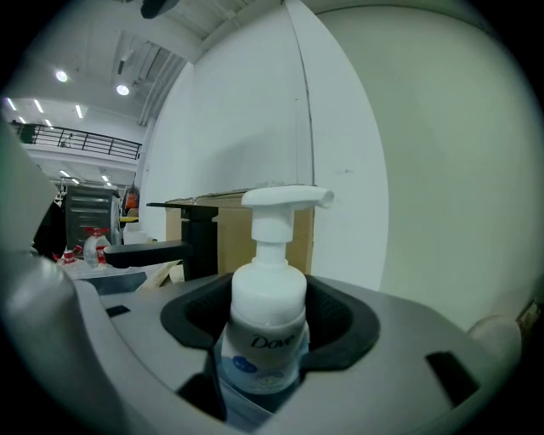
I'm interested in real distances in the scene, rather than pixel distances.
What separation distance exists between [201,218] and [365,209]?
8.39 inches

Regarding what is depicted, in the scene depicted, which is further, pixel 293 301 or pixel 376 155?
pixel 376 155

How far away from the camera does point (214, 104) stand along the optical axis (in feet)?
1.27

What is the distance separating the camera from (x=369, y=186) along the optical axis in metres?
0.13

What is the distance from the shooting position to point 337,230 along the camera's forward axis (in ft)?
0.47

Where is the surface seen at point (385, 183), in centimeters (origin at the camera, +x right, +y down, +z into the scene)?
(13.2, -3.6, 11.6)

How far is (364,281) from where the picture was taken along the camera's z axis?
123 millimetres

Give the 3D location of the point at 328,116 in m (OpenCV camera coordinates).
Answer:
(0.084, -0.143, 0.150)

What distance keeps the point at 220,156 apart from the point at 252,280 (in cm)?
34.8

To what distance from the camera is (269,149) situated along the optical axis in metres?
0.23

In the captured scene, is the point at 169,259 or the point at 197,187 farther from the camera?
the point at 197,187

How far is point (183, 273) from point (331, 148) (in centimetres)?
35.9

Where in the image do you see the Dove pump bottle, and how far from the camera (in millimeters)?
(269, 298), 62 millimeters

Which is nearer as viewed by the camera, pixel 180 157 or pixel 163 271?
pixel 163 271

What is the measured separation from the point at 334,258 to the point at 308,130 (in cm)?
19.4

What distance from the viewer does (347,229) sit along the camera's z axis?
0.453 feet

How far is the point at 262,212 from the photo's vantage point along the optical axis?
2.63 inches

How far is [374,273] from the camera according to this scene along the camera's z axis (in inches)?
4.66
